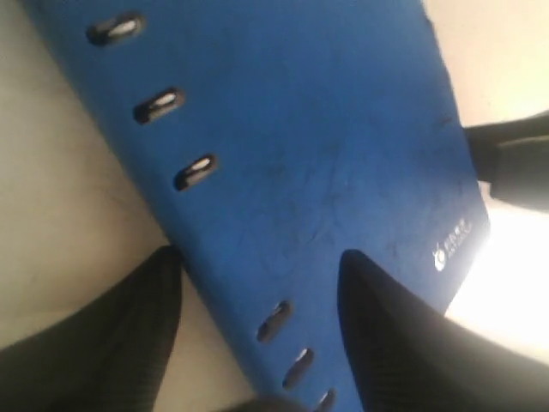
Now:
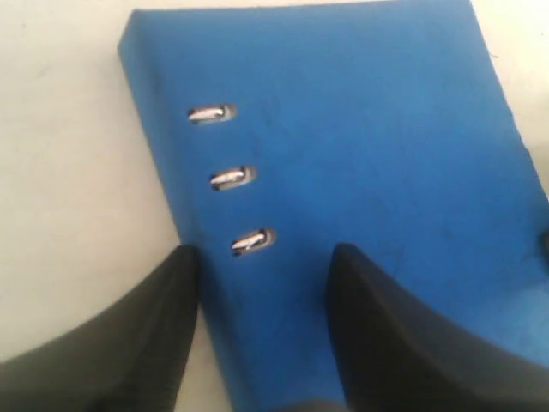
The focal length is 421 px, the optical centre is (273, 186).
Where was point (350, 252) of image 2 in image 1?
on the gripper
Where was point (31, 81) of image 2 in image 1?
out of view
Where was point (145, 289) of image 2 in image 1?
on the gripper
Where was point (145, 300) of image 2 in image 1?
on the gripper
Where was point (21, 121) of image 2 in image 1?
out of view
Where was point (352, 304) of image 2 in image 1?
on the gripper
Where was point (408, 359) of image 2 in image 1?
on the gripper
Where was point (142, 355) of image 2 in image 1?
on the gripper
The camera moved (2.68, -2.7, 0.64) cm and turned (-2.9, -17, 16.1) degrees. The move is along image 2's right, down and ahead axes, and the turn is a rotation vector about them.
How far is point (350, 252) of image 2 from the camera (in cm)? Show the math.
Same point in image 1: it moves with the camera, so can't triangulate
Estimated depth ≈ 11.6 cm
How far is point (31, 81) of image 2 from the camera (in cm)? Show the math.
Same point in image 1: out of view, so can't triangulate
Estimated depth ≈ 11.9 cm
